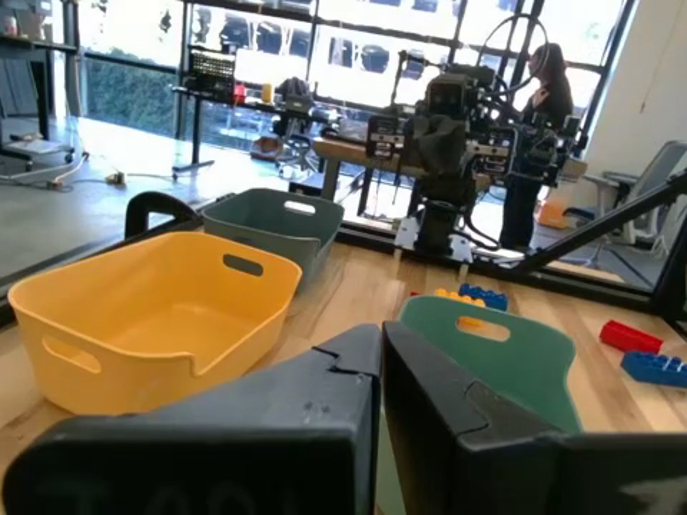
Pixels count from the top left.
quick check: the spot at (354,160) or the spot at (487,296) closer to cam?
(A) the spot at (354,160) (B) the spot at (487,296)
B
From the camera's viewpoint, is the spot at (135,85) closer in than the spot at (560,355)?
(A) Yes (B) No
B
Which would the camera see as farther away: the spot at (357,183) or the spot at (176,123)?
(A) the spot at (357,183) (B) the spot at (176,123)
B
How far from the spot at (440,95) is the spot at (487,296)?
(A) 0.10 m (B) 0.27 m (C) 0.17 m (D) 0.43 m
B
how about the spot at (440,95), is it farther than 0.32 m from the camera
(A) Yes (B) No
A
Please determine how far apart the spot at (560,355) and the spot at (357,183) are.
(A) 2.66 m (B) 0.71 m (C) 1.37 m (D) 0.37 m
A
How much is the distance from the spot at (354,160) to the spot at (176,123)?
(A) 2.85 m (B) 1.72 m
A
